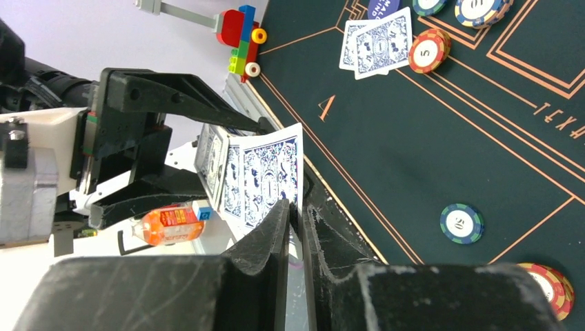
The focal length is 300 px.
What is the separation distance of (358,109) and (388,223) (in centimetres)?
15.5

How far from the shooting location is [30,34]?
1.606 ft

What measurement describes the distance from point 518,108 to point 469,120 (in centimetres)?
4.1

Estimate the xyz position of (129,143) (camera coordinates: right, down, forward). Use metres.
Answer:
(-0.126, -0.019, 0.222)

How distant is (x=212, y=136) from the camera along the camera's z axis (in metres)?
0.261

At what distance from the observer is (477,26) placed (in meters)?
0.269

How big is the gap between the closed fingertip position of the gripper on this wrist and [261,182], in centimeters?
4.3

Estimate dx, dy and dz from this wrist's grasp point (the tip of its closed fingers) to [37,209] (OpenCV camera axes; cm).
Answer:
(-13.2, -0.6, 0.4)

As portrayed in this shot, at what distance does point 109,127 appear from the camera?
197 mm

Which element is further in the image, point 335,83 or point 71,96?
point 335,83

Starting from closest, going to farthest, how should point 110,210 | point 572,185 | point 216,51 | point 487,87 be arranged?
point 110,210 < point 572,185 < point 487,87 < point 216,51

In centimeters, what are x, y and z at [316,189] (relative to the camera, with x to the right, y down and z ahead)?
(2.9, 3.1, 48.1)

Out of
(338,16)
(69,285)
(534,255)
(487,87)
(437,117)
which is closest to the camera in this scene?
(69,285)

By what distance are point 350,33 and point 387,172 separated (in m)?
0.198

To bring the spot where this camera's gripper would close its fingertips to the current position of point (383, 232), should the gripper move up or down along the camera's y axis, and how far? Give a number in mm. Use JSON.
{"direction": "down", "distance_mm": 54}

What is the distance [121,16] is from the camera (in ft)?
1.740

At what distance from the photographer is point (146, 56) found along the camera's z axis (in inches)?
23.51

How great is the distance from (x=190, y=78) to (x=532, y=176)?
1.012 feet

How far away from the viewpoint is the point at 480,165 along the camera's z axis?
0.942ft

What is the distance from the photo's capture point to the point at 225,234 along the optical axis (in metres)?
0.759

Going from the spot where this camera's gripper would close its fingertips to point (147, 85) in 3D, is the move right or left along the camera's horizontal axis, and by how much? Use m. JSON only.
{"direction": "left", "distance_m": 0.096}

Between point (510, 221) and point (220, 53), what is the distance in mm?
619

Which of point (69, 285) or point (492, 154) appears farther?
point (492, 154)

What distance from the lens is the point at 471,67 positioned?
290 millimetres

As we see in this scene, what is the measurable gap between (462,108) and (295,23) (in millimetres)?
331

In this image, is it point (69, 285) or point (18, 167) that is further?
point (18, 167)

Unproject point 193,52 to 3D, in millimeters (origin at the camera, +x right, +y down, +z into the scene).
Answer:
(-223, -251, 635)
